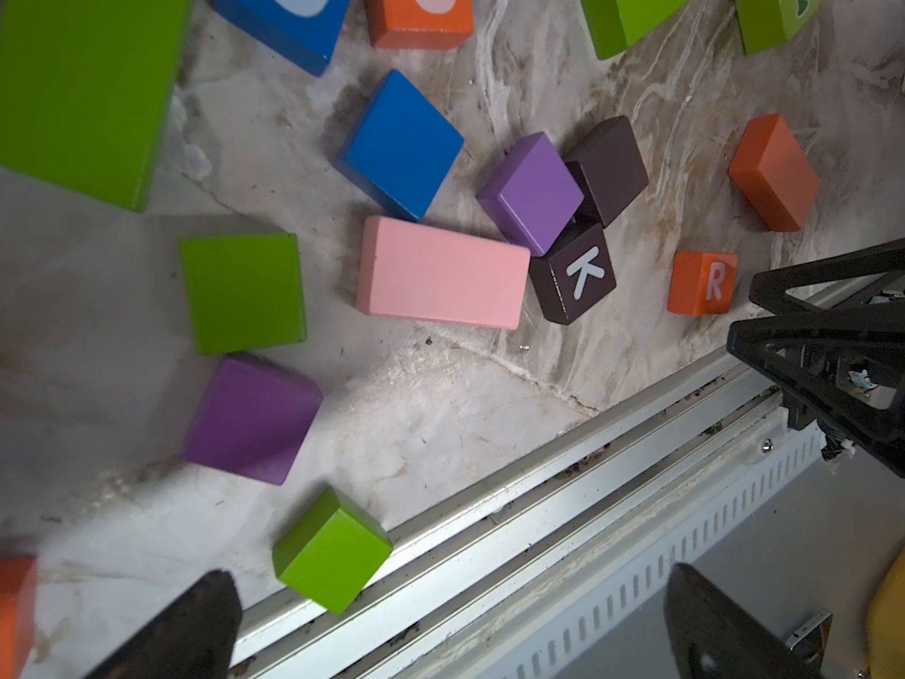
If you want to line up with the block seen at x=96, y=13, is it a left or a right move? left
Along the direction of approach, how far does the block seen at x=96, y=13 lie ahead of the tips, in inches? 2.0 inches
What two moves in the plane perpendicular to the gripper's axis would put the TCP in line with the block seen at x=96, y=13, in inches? left by 3.0 inches, up by 4.1 inches
